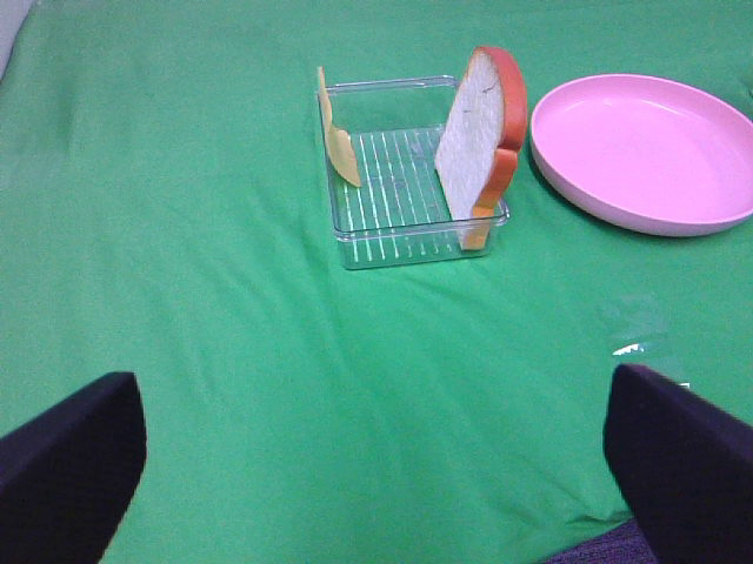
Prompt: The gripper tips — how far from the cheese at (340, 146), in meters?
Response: 0.432

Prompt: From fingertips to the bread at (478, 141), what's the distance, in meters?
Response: 0.348

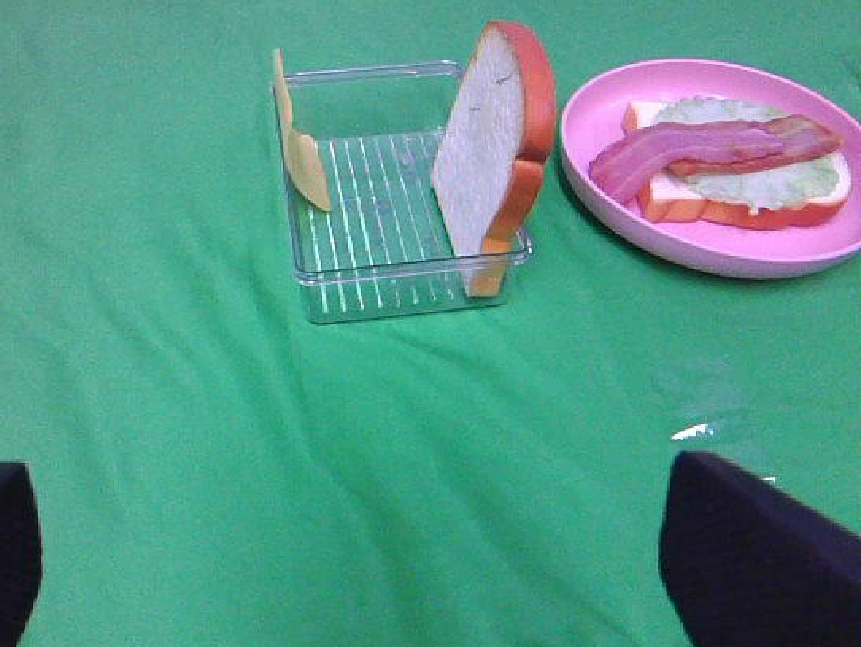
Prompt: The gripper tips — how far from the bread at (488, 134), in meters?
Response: 0.354

